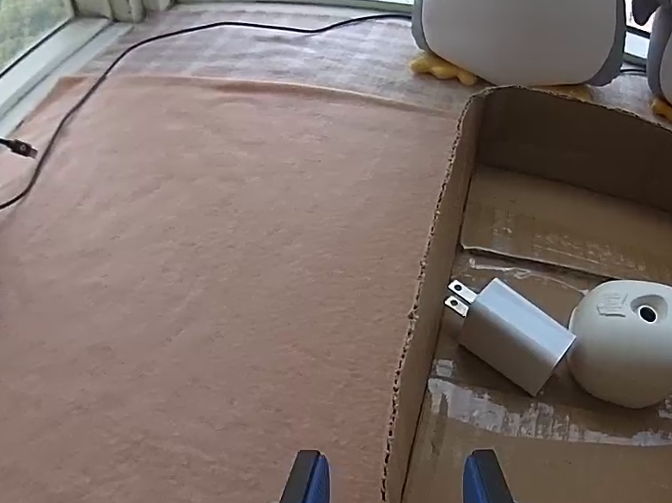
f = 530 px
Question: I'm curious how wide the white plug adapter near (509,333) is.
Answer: About 34mm

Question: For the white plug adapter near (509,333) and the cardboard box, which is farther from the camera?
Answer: The cardboard box

